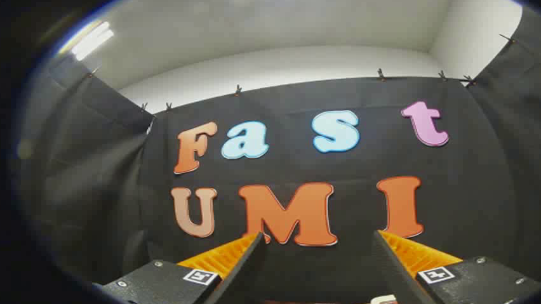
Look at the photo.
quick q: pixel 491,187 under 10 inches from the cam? no
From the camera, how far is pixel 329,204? 27.8 inches
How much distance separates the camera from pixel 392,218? 23.8 inches
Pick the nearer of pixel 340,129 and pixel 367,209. pixel 367,209
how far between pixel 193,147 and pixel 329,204 30.2 inches
